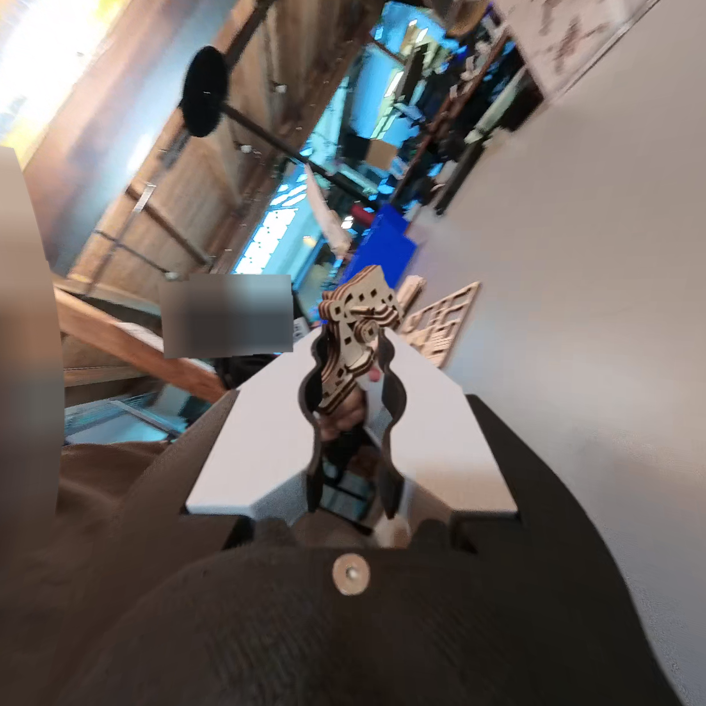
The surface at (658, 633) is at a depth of 80 mm.
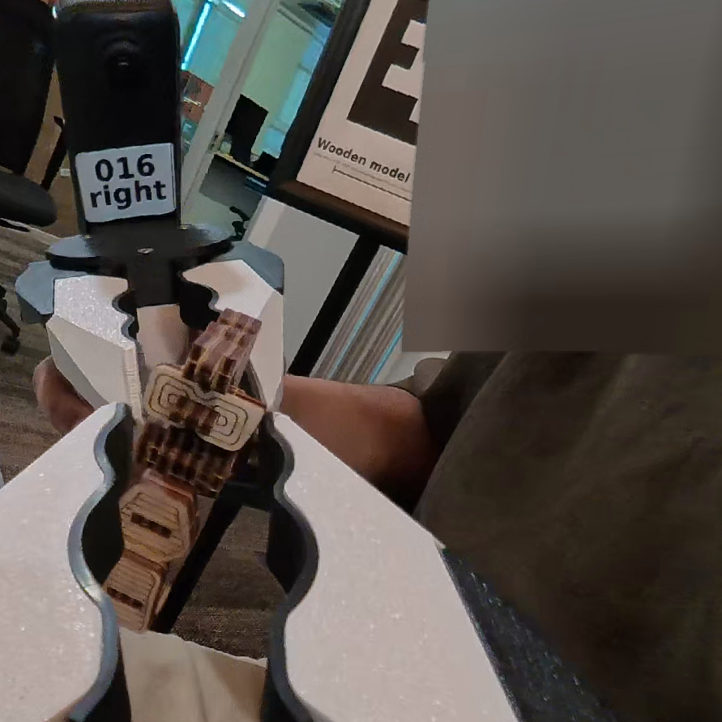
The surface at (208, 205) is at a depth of 4431 mm.
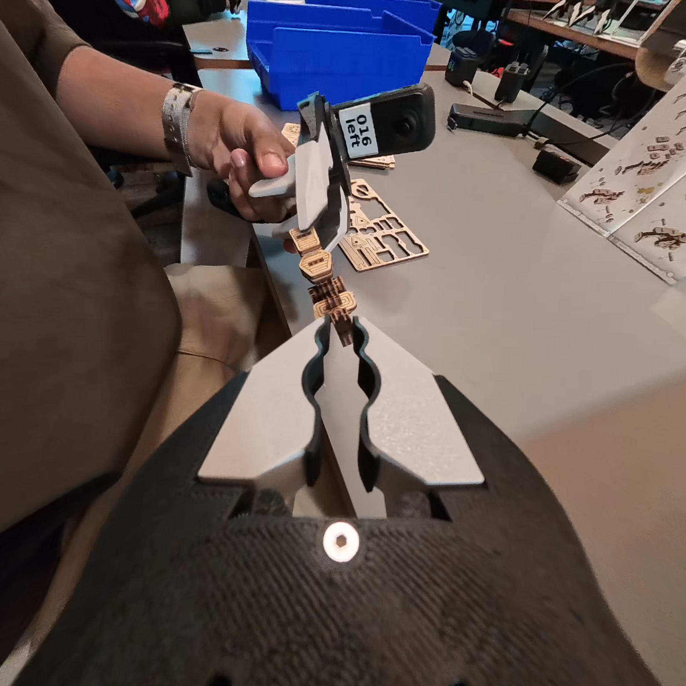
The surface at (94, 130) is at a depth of 276 mm.
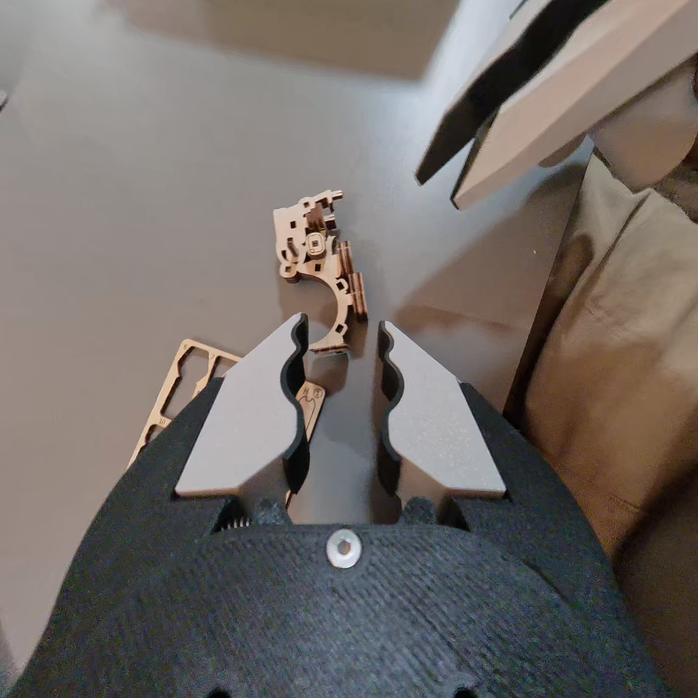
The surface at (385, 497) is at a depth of 141 mm.
